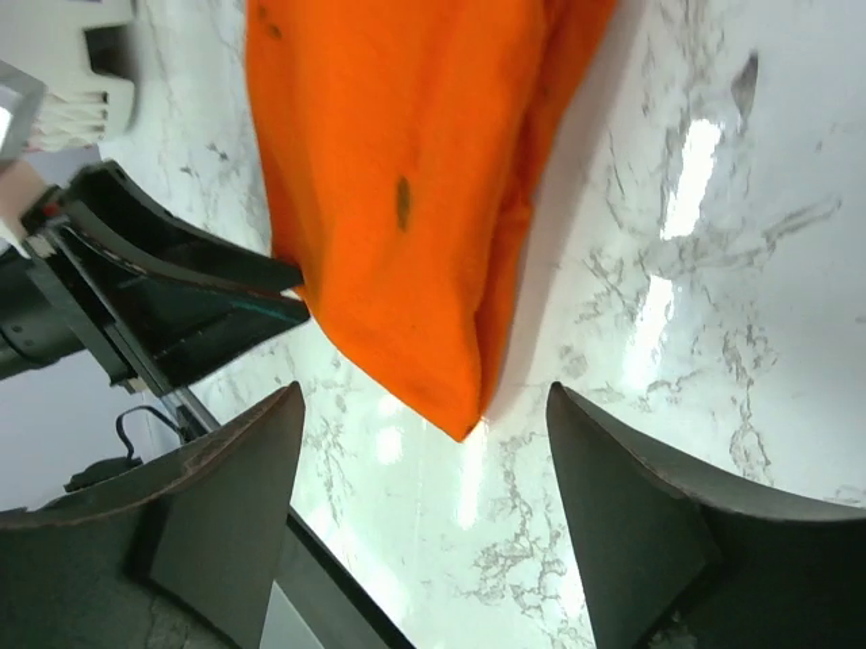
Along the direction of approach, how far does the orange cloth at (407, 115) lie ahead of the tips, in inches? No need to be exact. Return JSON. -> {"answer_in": 4}
